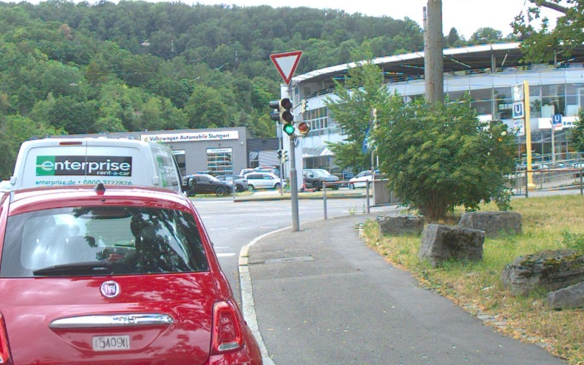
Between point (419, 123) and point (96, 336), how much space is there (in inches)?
608

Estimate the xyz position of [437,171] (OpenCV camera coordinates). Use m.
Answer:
(3.03, -0.21, 17.89)

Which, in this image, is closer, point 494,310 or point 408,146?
point 494,310

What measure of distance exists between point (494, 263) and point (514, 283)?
6.26ft

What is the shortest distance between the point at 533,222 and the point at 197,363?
14965 mm

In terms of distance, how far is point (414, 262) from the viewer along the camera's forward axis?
11798 mm

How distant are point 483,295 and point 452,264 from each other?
69.4 inches

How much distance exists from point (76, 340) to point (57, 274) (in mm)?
318

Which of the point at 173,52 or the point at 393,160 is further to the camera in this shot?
the point at 173,52

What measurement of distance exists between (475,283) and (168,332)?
6641mm

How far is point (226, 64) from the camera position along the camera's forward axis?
35534mm

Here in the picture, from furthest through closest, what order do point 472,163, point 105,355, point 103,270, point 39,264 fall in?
point 472,163
point 103,270
point 39,264
point 105,355

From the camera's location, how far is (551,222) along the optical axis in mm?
17928

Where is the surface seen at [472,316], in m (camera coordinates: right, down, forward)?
(1.80, 1.28, 8.58)

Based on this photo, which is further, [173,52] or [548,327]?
[173,52]

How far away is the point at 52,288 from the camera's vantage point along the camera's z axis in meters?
4.00

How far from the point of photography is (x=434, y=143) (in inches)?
705

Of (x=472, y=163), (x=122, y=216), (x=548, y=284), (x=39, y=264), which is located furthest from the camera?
(x=472, y=163)

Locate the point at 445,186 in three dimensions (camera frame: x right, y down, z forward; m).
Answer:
(3.21, 0.08, 17.96)

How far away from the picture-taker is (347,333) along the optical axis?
7.80 meters

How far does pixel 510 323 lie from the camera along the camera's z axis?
26.5 ft

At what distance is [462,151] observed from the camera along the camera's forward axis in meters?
17.9

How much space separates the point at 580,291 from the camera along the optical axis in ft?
27.1
